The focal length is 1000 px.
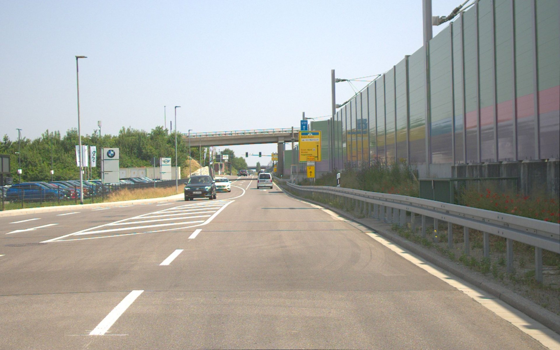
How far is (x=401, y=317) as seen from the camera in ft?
32.0

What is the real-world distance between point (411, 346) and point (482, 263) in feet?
18.4

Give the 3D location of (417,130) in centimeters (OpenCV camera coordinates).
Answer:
(590, -174, 4235)

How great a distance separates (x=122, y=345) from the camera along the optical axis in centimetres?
814

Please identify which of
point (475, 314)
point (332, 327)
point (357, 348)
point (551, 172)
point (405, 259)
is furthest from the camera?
point (551, 172)

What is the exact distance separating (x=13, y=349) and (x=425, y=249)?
10193mm

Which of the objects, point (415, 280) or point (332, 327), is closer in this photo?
point (332, 327)

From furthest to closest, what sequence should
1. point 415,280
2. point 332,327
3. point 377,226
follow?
point 377,226 > point 415,280 > point 332,327

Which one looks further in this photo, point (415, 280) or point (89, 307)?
point (415, 280)

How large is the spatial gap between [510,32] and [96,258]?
13.8 meters

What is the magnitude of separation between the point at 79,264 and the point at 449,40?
21829 mm

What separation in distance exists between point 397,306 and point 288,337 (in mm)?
2307

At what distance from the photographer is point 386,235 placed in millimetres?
21580

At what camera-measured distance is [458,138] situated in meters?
33.4

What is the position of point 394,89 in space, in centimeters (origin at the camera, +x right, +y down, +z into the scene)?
(582, -404, 4984)

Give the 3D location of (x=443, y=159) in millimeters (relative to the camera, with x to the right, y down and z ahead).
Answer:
(6044, -450, 36502)

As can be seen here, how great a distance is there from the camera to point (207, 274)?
536 inches

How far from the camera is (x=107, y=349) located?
315 inches

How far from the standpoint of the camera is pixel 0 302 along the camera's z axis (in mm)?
11213

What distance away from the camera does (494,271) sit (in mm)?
12747

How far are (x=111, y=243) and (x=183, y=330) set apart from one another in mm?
11225

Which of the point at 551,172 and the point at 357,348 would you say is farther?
the point at 551,172

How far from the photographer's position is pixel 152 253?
17.2 m
